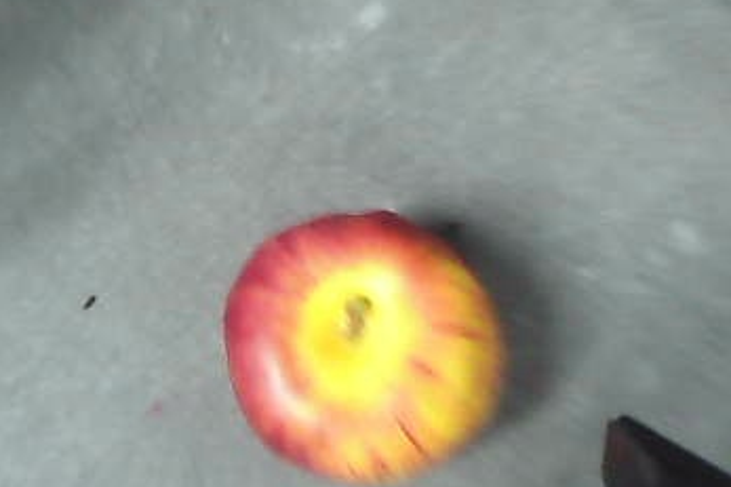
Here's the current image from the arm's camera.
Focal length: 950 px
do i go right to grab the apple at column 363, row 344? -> Yes.
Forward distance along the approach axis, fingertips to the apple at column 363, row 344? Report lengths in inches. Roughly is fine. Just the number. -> 4
